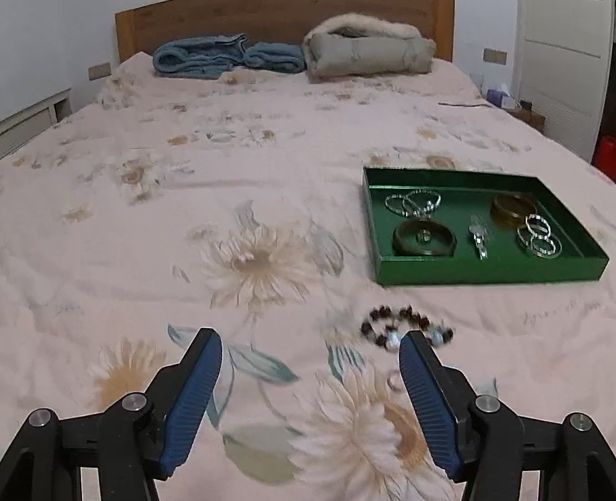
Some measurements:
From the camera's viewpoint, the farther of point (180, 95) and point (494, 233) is point (180, 95).
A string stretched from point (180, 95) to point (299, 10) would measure 0.80 m.
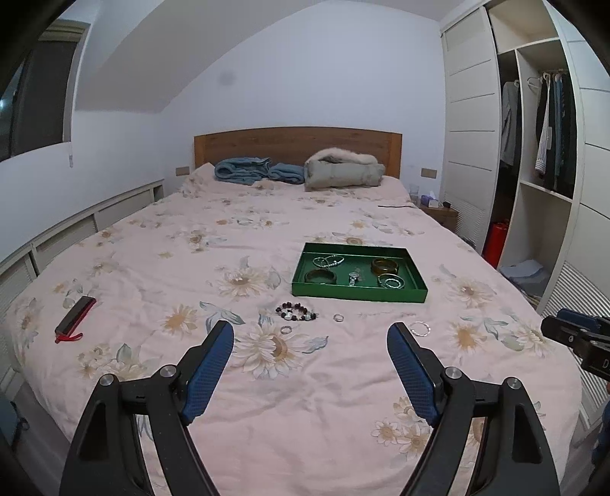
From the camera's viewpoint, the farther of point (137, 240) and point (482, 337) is point (137, 240).
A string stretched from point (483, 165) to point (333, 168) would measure 1.14 m.
